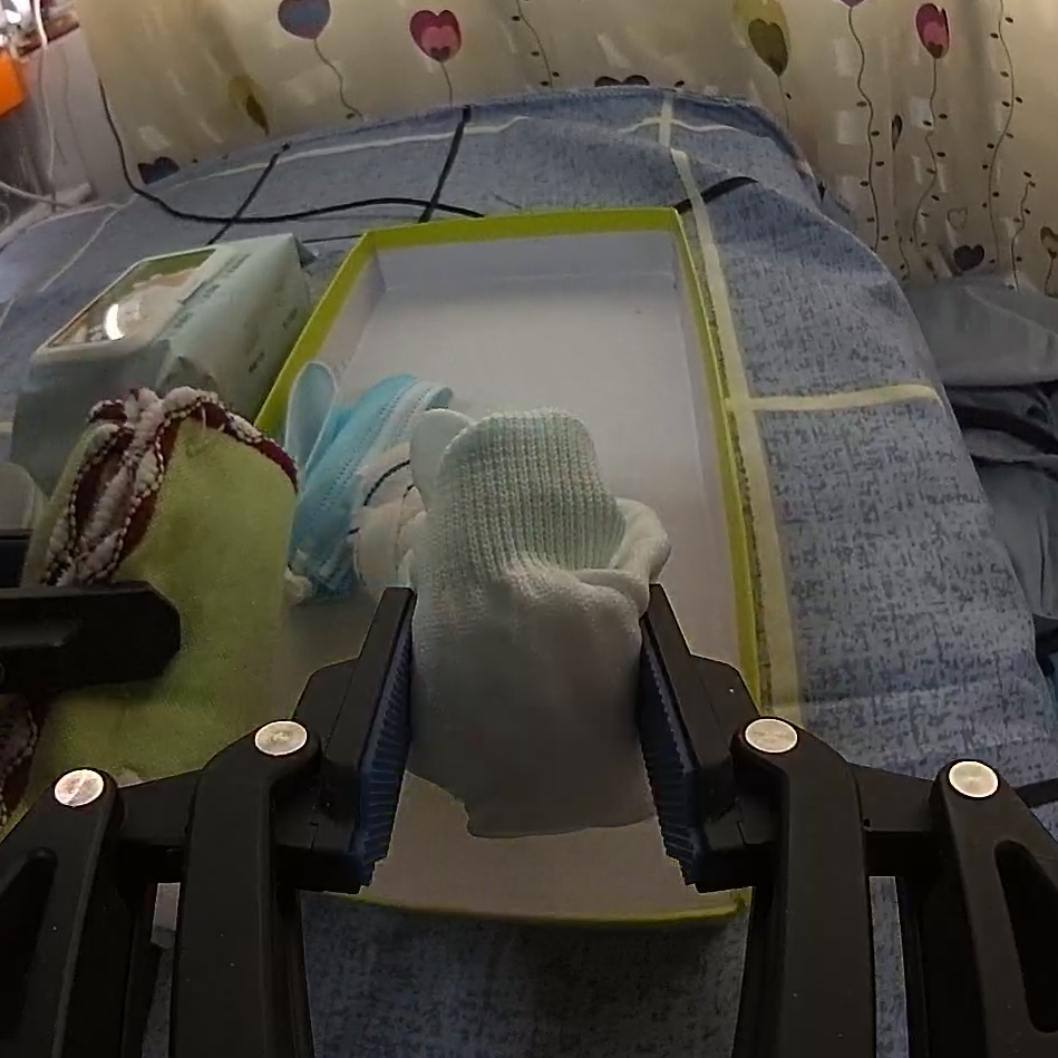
A grasp on the pale blue-white sock at pixel [532, 552] requires a jaw opening of about 0.035 m.
Measured from the camera, the towel at pixel [164, 563] is 0.117 m away.
Going straight from the towel at pixel [164, 563] to the pale blue-white sock at pixel [532, 552] covers 0.071 m.
